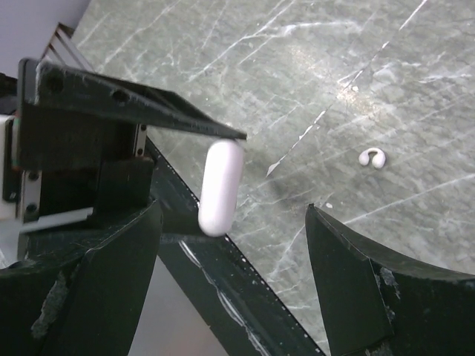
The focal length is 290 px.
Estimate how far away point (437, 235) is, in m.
0.305
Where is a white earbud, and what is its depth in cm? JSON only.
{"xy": [378, 161], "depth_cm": 32.2}
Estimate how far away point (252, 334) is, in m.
0.394
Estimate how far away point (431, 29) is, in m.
0.310
